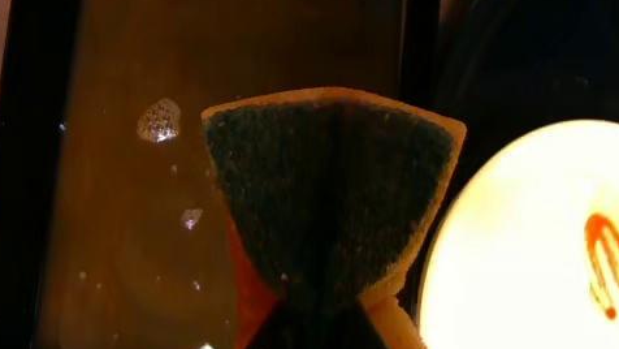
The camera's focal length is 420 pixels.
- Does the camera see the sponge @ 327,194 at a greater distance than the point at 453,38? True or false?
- False.
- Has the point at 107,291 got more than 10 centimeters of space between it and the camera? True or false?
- True.
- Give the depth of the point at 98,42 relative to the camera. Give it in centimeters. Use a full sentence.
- The point at 98,42 lies at roughly 21.9 centimeters from the camera.
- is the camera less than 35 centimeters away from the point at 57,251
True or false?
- True.
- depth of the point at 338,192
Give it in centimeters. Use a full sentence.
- The camera is separated from the point at 338,192 by 8.2 centimeters.
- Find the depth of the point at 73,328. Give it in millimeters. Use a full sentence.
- From where the picture was taken, the point at 73,328 is about 216 millimeters away.
